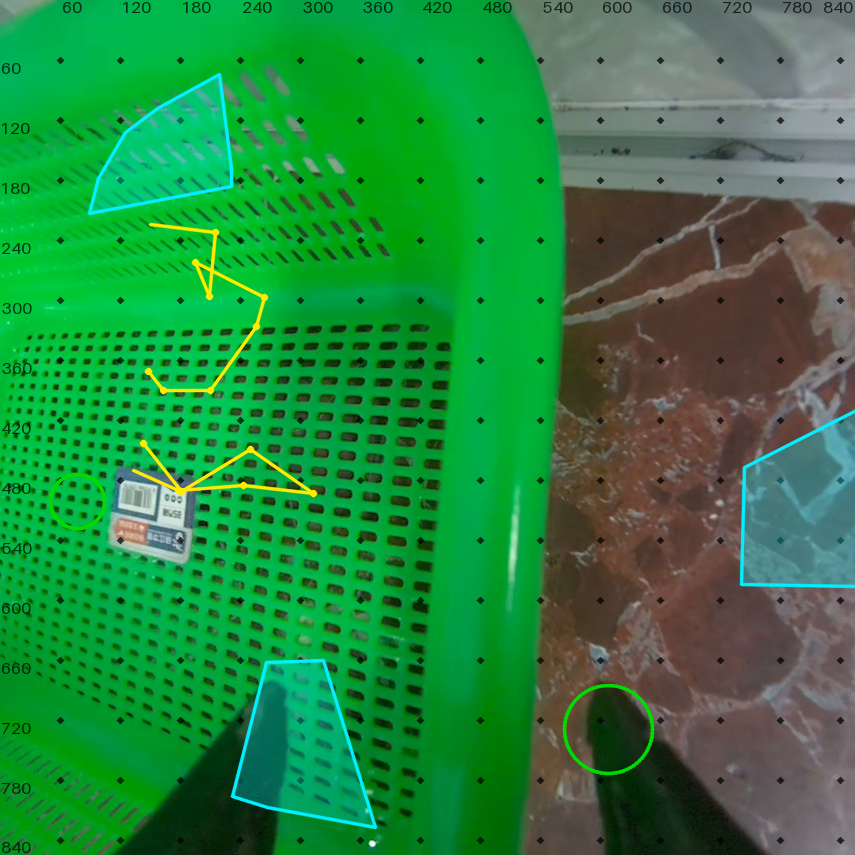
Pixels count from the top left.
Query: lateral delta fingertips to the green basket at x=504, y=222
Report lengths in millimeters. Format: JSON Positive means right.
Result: {"right_mm": 13}
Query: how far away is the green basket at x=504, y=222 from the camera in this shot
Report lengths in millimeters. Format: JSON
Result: {"result_mm": 78}
